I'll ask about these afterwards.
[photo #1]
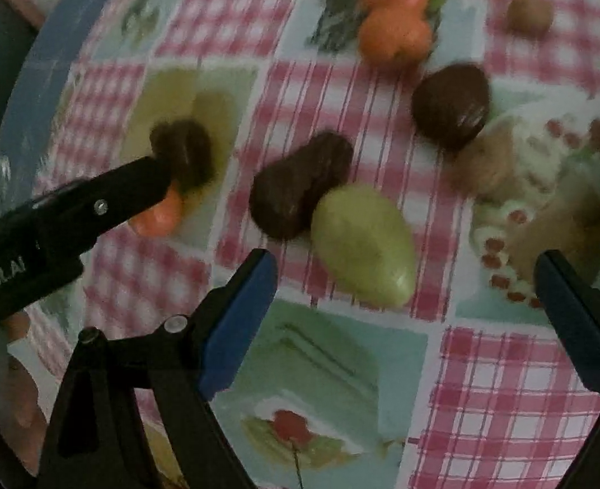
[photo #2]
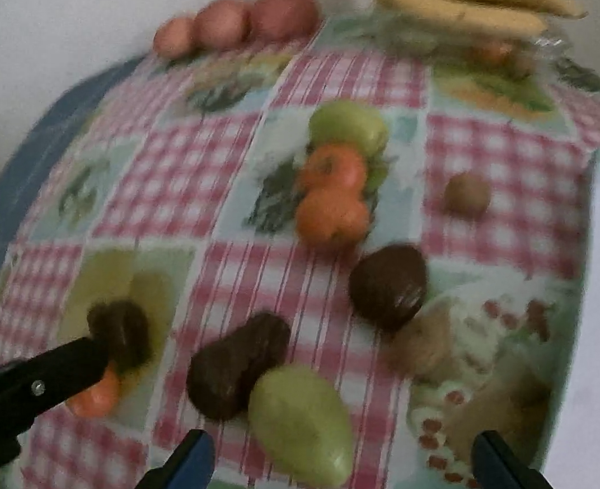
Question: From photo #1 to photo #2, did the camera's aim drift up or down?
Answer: Up.

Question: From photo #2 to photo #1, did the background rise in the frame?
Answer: Yes.

